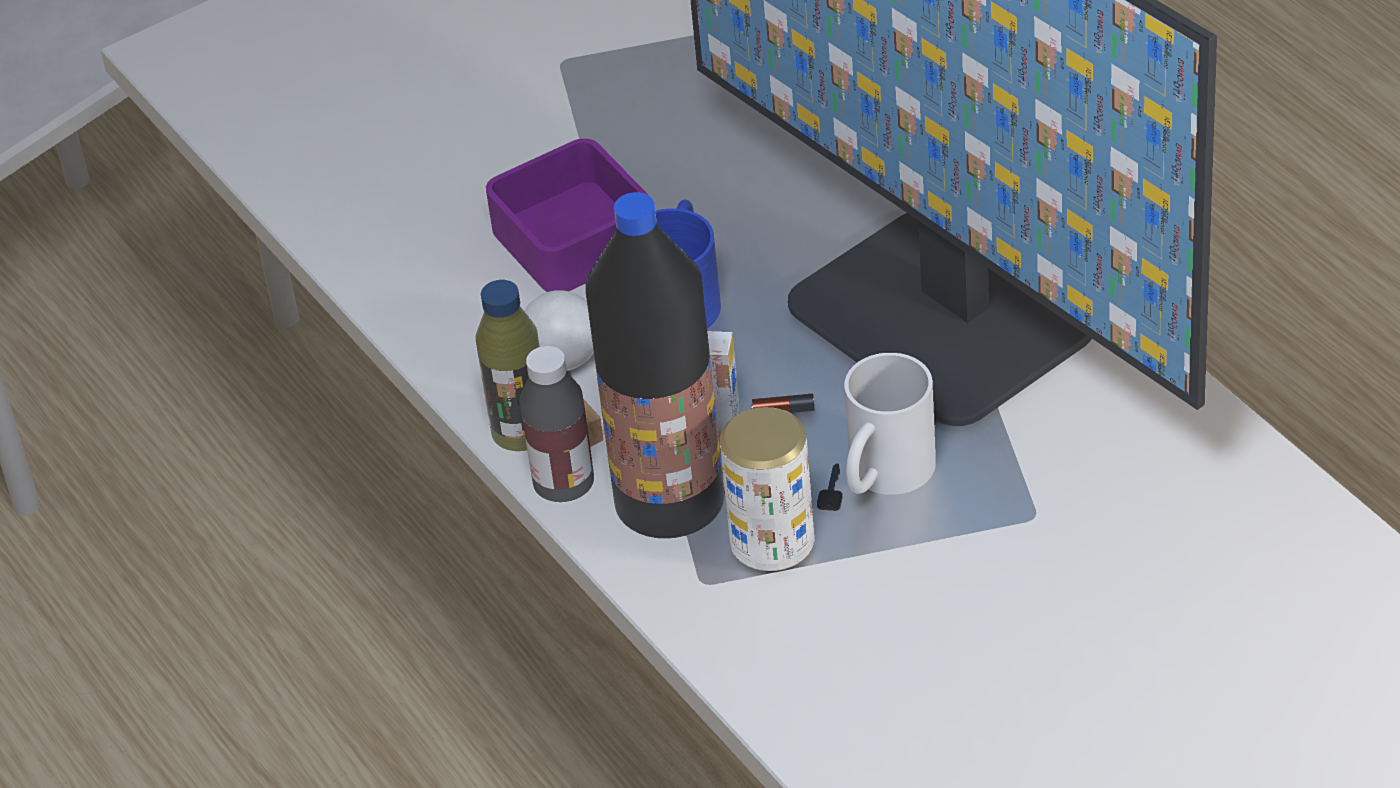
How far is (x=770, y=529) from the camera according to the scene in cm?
269.6

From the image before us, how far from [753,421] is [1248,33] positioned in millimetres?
1742

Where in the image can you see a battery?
(787, 403)

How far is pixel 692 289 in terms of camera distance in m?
2.62

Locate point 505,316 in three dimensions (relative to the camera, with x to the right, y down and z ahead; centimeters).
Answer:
(-15.3, -6.1, 275.8)

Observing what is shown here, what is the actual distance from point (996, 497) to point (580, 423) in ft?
1.09

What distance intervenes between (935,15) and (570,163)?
1.577ft

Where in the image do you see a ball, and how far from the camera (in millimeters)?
[563,325], 2865 millimeters

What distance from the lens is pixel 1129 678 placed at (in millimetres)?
2630

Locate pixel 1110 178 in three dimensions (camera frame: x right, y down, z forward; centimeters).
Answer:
(30.4, -16.0, 260.9)

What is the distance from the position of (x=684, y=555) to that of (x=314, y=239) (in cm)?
51.1

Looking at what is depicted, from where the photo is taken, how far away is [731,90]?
2988mm

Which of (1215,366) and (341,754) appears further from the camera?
(1215,366)

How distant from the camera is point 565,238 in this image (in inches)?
119.04

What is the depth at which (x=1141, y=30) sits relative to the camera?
8.144ft

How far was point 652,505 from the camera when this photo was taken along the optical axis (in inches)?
107.97

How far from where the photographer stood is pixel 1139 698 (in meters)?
2.62

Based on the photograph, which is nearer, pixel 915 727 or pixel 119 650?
pixel 915 727
